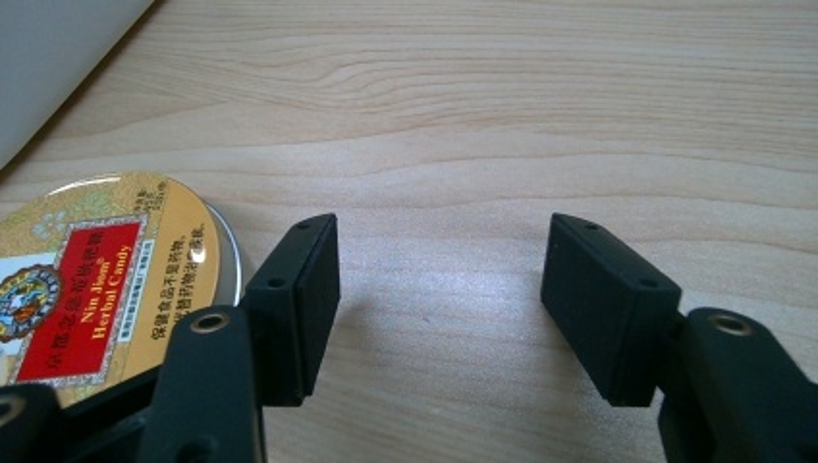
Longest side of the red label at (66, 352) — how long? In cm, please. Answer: The span of the red label at (66, 352) along its longest direction is 3.6 cm.
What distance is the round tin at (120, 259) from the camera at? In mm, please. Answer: In camera coordinates, the round tin at (120, 259) has a depth of 100 mm.
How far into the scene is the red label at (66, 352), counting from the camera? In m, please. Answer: The estimated depth of the red label at (66, 352) from the camera is 0.089 m.
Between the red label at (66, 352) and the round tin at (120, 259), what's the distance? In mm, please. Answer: The real-world distance between the red label at (66, 352) and the round tin at (120, 259) is approximately 22 mm.
